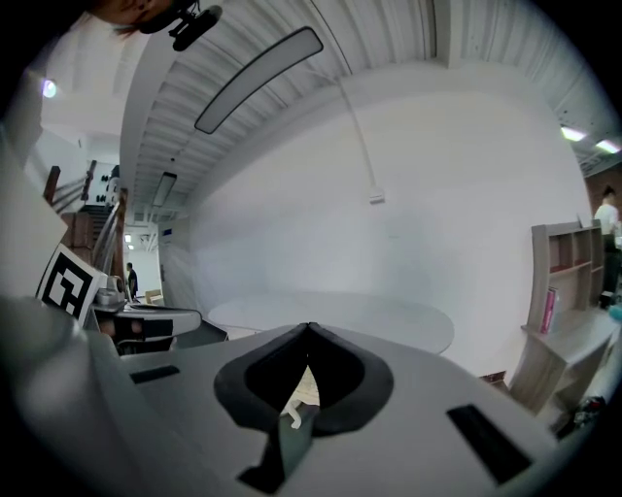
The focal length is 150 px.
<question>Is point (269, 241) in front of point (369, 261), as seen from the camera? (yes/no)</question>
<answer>no</answer>
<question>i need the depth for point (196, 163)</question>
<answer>about 1671 millimetres</answer>
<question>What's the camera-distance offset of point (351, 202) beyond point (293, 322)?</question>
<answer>about 332 millimetres</answer>
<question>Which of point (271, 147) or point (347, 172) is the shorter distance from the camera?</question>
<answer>point (347, 172)</answer>
